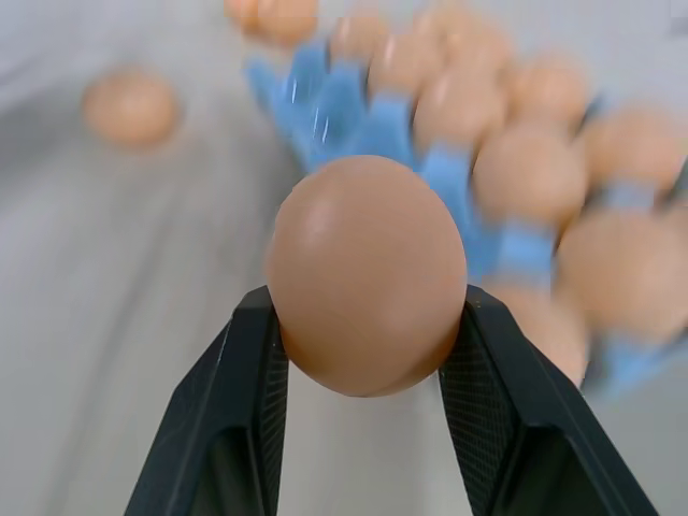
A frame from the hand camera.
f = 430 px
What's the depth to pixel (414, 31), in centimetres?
The depth of pixel (414, 31) is 25.0cm.
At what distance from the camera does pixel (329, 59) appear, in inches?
The depth of pixel (329, 59) is 9.7in.
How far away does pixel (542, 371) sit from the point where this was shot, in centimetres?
Along the camera's viewing axis, pixel (542, 371) is 6.2cm out.
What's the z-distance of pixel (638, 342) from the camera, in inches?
Pixel (638, 342) appears at a camera distance of 5.0in.
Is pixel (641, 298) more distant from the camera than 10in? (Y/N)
N
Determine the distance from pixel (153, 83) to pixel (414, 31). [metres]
The real-world distance between pixel (153, 83) and pixel (414, 31) is approximately 0.152m.
